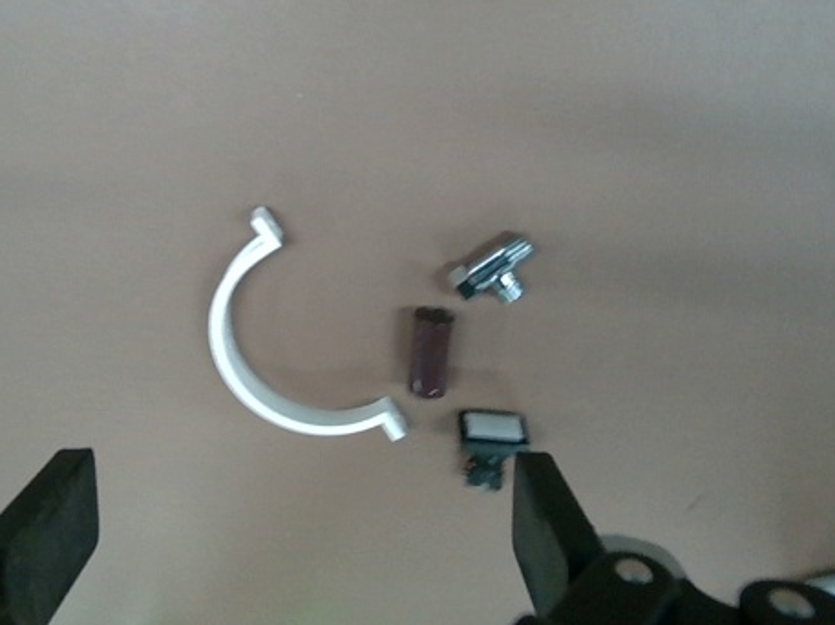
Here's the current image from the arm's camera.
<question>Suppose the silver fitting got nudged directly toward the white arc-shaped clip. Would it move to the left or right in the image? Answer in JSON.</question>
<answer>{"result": "left"}</answer>
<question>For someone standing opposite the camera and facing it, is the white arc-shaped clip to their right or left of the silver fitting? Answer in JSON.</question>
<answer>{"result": "right"}</answer>
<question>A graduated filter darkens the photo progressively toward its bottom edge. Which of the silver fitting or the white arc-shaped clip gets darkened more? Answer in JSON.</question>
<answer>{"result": "the white arc-shaped clip"}</answer>
